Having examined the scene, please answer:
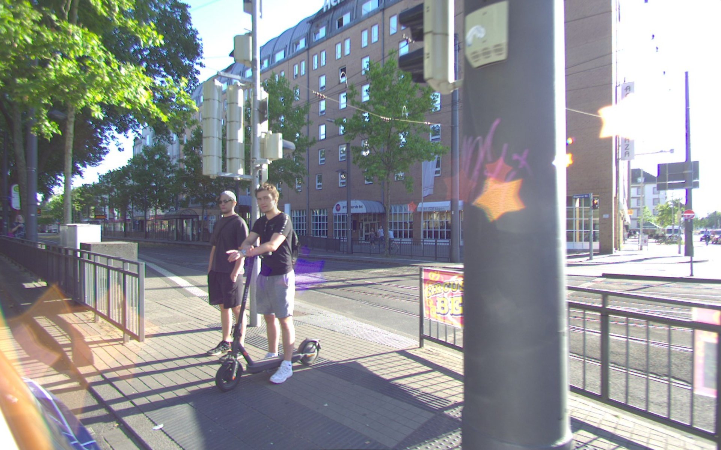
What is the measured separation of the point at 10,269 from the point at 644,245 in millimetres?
38456

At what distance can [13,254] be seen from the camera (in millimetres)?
13493

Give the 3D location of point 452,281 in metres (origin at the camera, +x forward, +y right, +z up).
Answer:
(10.90, 2.83, -1.63)

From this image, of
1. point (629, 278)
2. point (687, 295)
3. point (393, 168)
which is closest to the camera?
point (687, 295)

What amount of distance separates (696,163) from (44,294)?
32.9 meters

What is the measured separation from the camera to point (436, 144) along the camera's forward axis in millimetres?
18381

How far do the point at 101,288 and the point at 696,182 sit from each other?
31685 millimetres

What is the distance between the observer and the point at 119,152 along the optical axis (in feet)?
104

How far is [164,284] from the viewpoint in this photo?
364 inches

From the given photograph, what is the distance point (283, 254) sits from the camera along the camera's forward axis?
3.58 metres

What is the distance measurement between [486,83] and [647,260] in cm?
2381

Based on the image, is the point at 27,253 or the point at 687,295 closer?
the point at 687,295

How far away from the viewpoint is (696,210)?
928 inches

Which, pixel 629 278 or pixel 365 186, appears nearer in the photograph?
pixel 629 278

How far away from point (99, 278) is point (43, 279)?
4.62 meters

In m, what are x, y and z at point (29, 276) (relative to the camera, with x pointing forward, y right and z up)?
(10.33, -8.98, -1.41)

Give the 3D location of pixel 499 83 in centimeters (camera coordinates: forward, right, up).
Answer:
(172, 66, 63)

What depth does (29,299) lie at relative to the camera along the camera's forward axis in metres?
7.04

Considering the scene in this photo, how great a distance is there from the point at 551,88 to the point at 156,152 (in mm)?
51397

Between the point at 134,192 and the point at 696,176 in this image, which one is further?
the point at 134,192

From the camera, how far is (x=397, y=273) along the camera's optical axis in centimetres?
1283

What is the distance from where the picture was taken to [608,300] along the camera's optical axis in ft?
25.9

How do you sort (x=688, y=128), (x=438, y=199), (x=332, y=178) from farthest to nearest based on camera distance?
1. (x=332, y=178)
2. (x=438, y=199)
3. (x=688, y=128)
